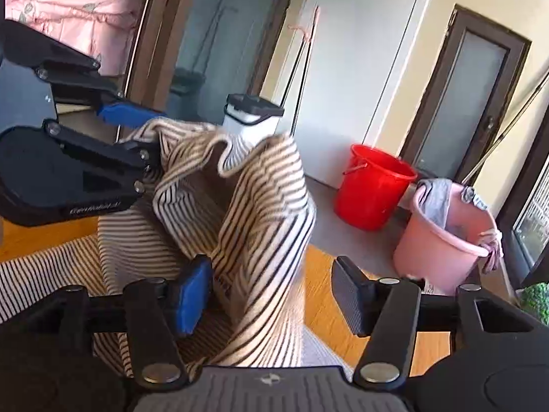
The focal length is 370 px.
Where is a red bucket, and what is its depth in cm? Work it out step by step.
Position in the image: (378, 179)
Edge pixels: (343, 179), (399, 200)
Span in pixels = √((399 - 343)² + (200 - 179)²) = 60 px
True span ≈ 28.1 cm
Depth = focal length × true span / span in pixels = 370 × 28.1 / 60 = 173.3 cm
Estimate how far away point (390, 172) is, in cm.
156.2
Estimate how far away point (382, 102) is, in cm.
182.2
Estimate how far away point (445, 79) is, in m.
1.68
